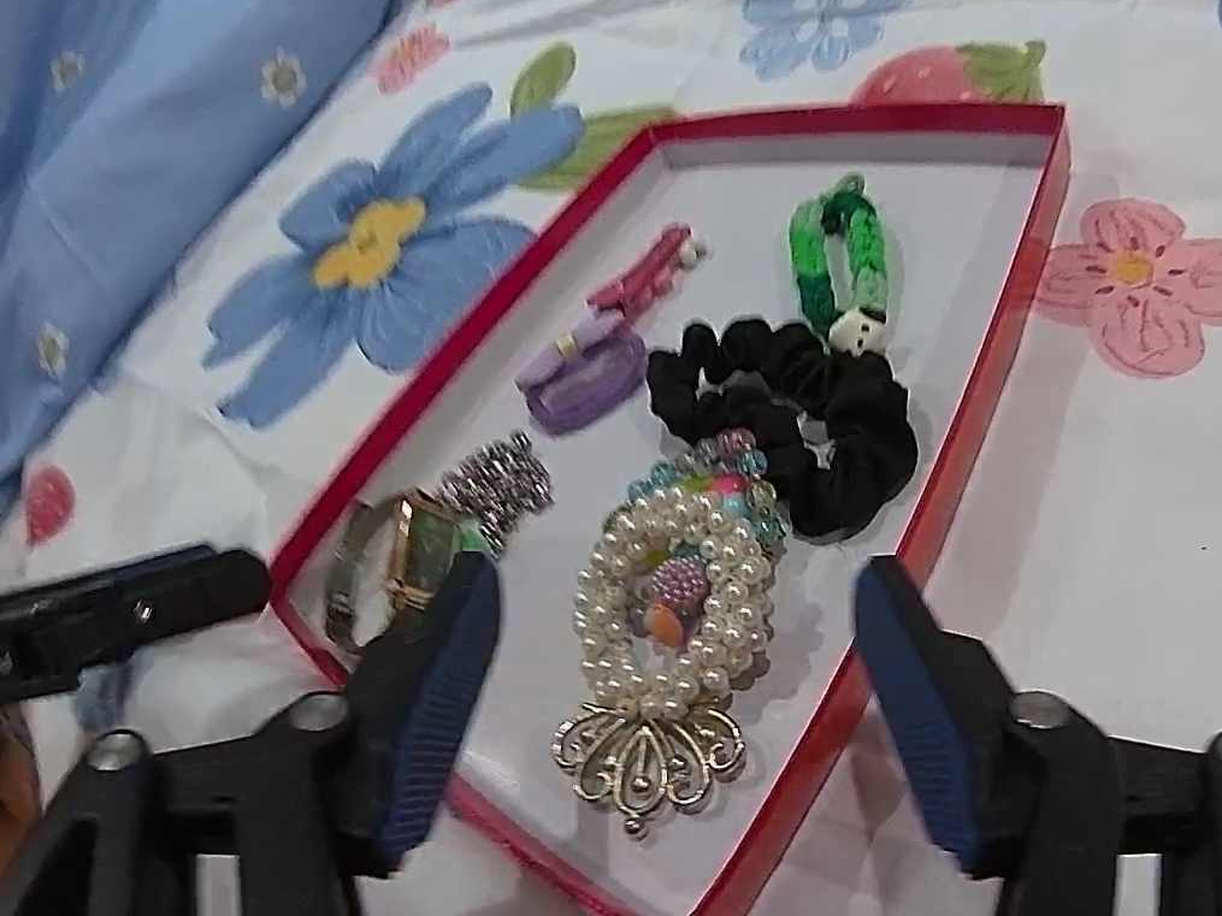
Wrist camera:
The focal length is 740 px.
Q1. If you cropped inward from the right edge of this photo, which would be cut off first, the black scrunchie or the purple hair clip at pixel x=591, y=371?
A1. the black scrunchie

Q2. Putting the purple hair clip and the black scrunchie in a lunchbox without changing their sideways order in the image, on which side does the purple hair clip end up: left or right?
A2. left

Q3. From which side should air be blown at the tray at pixel x=966, y=187 to move it away from the photo's middle, right or left?
A3. left

